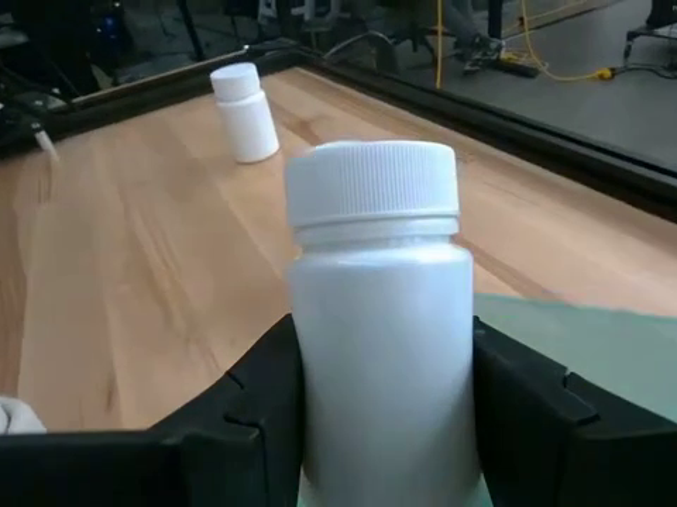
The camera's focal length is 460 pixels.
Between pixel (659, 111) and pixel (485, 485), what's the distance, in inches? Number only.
104.9
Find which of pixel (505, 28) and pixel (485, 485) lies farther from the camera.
pixel (505, 28)
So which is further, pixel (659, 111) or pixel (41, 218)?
pixel (659, 111)
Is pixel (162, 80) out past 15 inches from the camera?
yes
